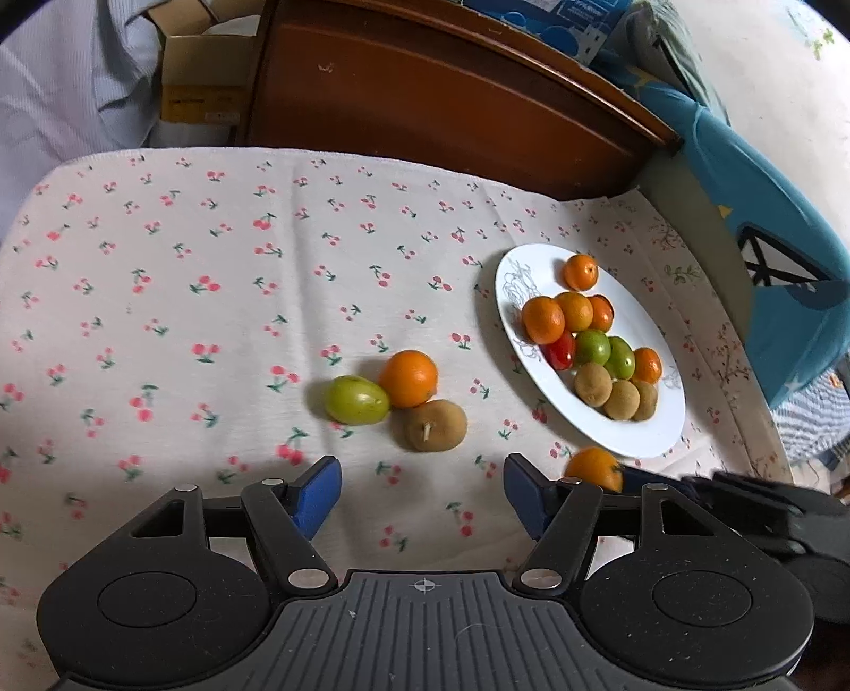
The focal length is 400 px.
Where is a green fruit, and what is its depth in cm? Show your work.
Position in the image: (352, 399)
Edges: (324, 400), (389, 400)
Size in pixels = 389 − 324 = 65 px
True size ≈ 3.0 cm
Distance from the camera = focal length × true size ÷ size in pixels = 400 × 3.0 ÷ 65 = 18.5 cm
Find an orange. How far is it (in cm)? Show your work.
Position in the image: (408, 377)
Edges: (394, 354), (424, 402)
Size in pixels = √((424 − 394)² + (402 − 354)²) = 57 px
True size ≈ 2.8 cm
Distance from the camera = focal length × true size ÷ size in pixels = 400 × 2.8 ÷ 57 = 19.6 cm
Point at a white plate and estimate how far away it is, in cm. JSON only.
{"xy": [529, 269], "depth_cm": 31.3}
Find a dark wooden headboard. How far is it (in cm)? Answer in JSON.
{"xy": [432, 82], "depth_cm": 30.9}
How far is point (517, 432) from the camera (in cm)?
23.2
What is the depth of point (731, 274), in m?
0.31
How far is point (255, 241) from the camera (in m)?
0.23
